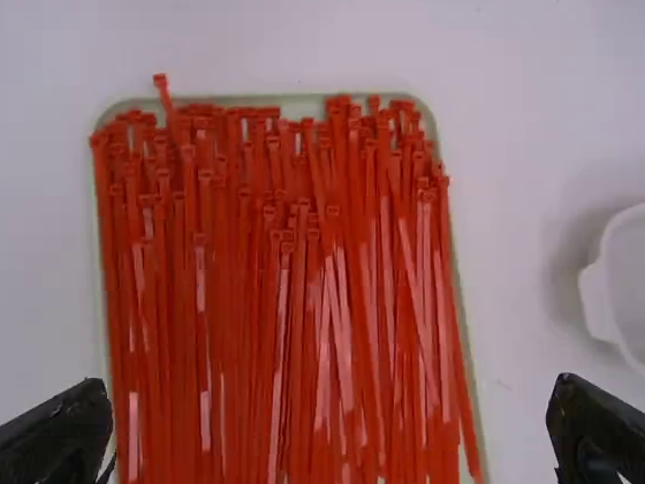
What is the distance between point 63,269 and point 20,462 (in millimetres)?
271

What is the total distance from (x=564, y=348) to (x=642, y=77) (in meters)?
0.284

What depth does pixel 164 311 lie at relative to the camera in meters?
0.308

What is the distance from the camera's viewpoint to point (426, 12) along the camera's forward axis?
15.63 inches

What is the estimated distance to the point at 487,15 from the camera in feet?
1.345

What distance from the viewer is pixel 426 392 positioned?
34.5cm

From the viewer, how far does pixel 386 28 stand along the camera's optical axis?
1.266 feet

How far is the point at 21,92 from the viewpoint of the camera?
31.6cm

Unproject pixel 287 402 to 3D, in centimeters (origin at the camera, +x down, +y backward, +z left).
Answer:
(11.4, -31.9, 2.5)

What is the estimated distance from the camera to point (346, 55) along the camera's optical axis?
37.4 centimetres

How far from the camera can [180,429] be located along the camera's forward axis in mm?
302

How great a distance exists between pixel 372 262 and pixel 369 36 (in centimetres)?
19.5

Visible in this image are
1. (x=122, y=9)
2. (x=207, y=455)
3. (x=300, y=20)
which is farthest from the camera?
(x=300, y=20)

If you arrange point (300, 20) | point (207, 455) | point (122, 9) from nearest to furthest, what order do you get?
point (207, 455) < point (122, 9) < point (300, 20)

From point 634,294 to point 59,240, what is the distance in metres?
0.472

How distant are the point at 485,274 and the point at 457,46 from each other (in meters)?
0.205

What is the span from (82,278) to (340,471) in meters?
0.225

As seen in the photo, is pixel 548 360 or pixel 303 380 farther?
pixel 548 360

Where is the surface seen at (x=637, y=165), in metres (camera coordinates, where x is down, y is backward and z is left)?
(-0.073, -0.422, -0.302)

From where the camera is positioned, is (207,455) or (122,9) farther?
(122,9)

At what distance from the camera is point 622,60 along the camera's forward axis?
435mm

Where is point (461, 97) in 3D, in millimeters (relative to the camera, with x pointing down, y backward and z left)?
(-127, -392, -122)

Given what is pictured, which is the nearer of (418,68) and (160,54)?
(160,54)
